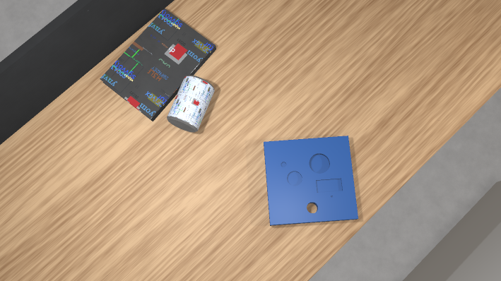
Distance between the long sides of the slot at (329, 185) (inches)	1
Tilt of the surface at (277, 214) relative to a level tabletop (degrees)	0
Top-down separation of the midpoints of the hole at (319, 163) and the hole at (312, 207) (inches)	4
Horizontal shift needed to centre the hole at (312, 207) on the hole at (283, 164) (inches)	5
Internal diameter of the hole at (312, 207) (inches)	1
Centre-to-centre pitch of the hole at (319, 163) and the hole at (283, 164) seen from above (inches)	3
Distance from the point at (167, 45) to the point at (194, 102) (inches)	7
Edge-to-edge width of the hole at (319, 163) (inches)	2
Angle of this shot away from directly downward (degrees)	16
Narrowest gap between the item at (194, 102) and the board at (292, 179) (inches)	6
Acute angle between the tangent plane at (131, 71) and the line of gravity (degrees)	90
